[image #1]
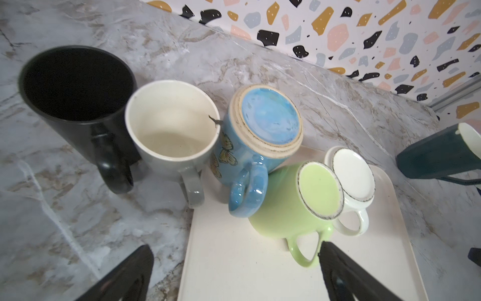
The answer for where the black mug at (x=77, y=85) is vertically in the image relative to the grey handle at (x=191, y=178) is up.
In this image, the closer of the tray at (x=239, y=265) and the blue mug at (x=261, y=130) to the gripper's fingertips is the blue mug.
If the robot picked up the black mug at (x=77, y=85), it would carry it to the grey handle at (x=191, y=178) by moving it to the right in the frame.
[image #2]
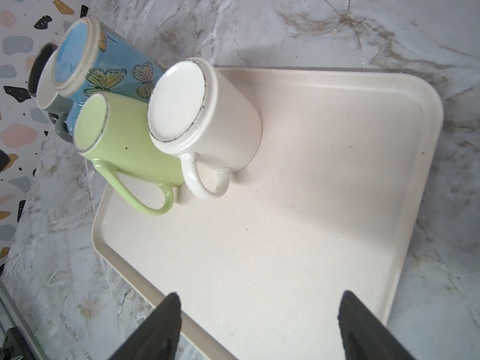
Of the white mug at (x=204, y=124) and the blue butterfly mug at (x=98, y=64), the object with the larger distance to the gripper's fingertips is the blue butterfly mug.
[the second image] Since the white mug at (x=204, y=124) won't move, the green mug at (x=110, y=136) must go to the right in the image to meet it.
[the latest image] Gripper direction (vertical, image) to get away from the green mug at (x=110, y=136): down.
